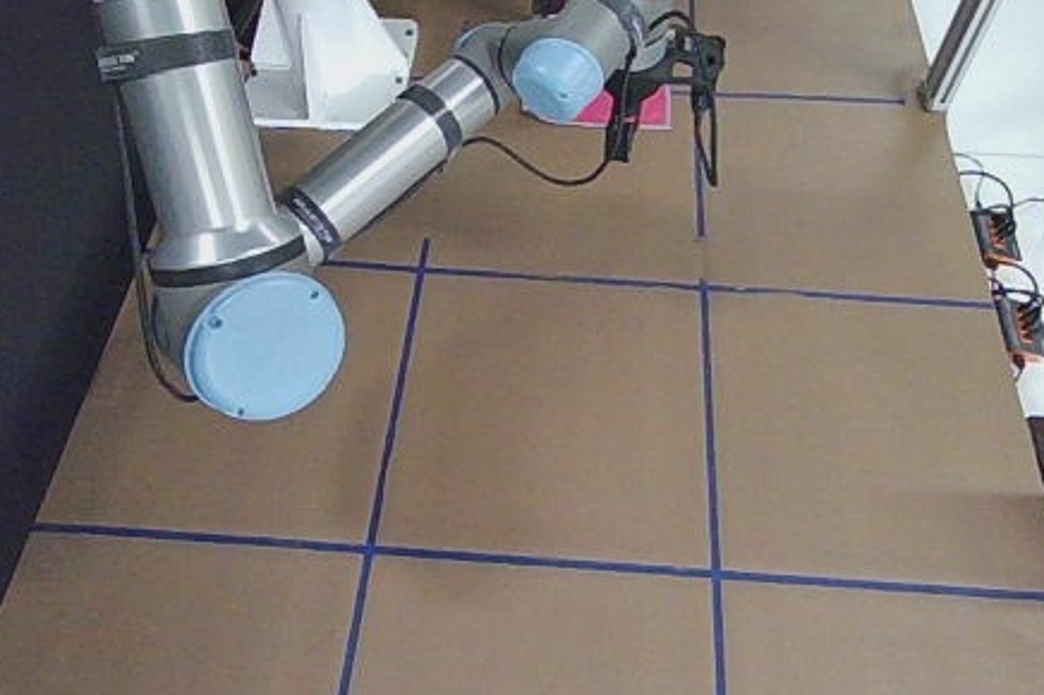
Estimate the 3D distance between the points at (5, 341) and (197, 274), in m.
0.637
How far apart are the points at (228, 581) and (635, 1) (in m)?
0.763
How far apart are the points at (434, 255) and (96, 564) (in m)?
0.572
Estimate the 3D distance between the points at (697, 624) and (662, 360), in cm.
34.0
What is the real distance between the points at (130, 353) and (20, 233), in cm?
19.8
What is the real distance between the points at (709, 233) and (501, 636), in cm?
64.1
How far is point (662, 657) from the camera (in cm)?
95.6
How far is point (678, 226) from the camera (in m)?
1.304
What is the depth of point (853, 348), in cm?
118.6
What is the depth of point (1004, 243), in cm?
137.1
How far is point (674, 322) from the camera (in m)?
1.206
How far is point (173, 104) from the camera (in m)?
0.607
